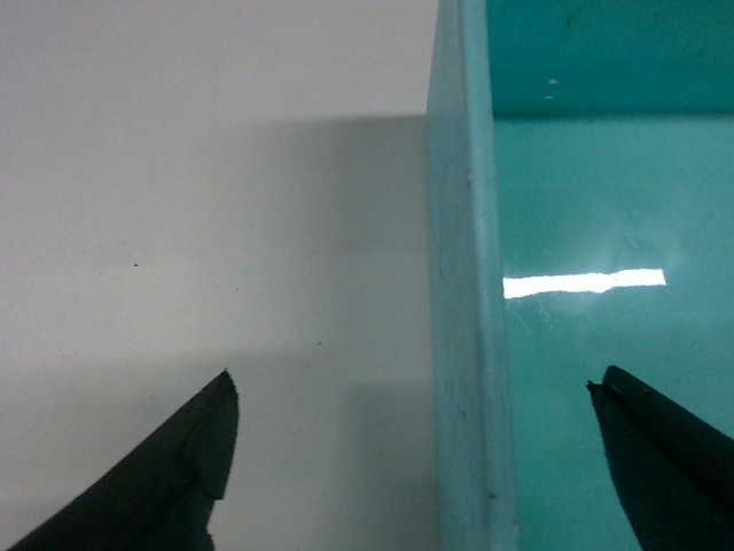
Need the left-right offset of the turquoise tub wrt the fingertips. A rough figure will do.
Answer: 69 millimetres to the right.
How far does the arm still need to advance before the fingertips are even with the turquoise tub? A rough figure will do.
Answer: Approx. 109 millimetres.
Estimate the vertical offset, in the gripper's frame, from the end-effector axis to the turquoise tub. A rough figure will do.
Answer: 34 millimetres up.
